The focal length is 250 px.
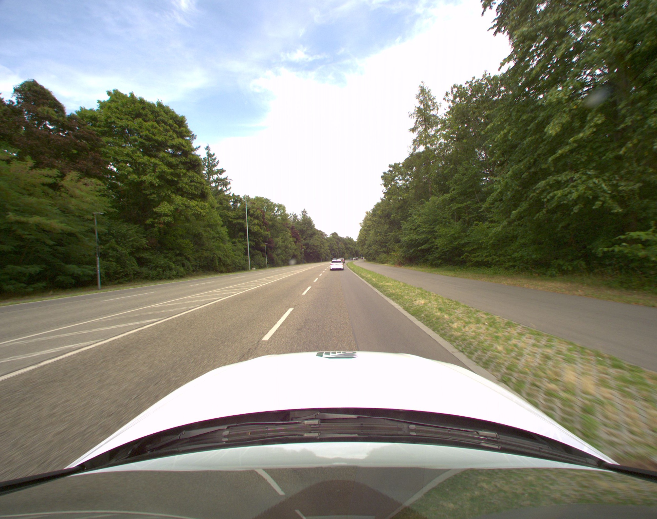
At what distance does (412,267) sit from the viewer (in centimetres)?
2679

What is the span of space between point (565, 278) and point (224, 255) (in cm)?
3668

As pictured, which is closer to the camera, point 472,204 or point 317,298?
point 317,298

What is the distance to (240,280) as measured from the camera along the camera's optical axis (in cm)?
1932

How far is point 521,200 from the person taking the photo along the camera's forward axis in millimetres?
11496

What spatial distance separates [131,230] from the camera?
22.9m

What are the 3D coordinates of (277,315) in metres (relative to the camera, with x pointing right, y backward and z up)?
(-1.50, -6.66, -1.55)

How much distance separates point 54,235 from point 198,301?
1486cm

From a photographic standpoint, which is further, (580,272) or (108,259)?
(108,259)

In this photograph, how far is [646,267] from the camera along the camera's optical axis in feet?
27.2

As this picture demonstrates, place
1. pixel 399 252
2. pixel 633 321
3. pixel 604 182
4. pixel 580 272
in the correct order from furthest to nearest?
pixel 399 252 > pixel 580 272 > pixel 604 182 > pixel 633 321

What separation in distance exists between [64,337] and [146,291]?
9.64m

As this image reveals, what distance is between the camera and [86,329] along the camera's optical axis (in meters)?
5.92

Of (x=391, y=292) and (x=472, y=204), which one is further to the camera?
(x=472, y=204)

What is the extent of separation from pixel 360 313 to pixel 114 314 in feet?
24.7

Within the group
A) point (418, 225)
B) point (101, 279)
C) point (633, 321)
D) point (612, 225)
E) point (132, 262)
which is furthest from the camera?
point (418, 225)

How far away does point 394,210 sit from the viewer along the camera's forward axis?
42.7m

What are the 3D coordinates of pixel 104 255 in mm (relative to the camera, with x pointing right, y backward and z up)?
(-18349, -19681, 196)

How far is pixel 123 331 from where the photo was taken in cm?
560

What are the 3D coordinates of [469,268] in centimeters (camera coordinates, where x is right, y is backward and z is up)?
(977, -1761, -72)

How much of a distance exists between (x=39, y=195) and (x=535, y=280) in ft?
86.1

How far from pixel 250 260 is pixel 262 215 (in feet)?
45.7

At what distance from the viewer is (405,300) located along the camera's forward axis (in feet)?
27.7
